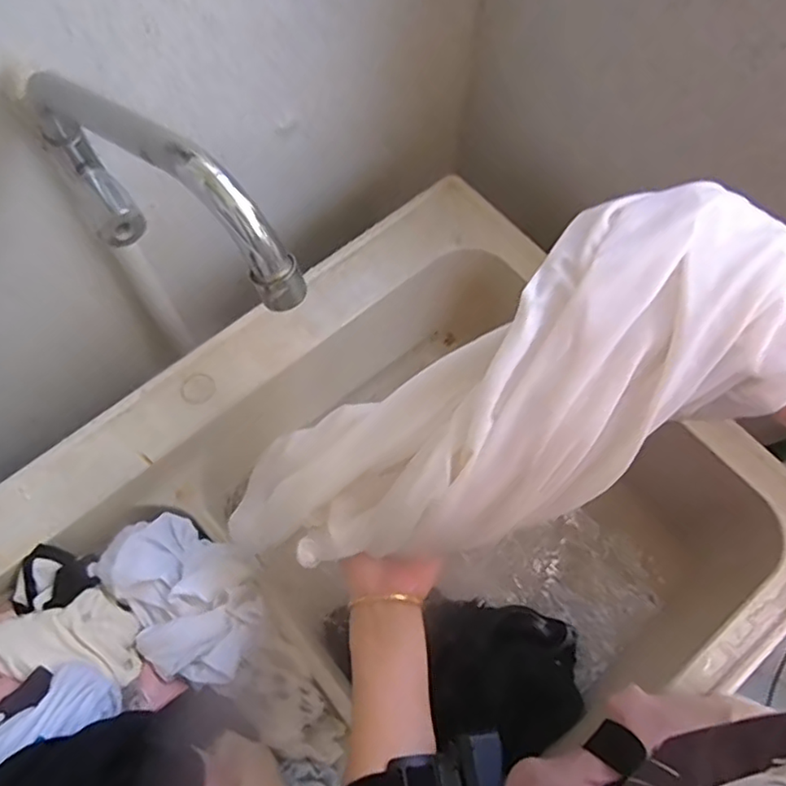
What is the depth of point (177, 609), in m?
0.576
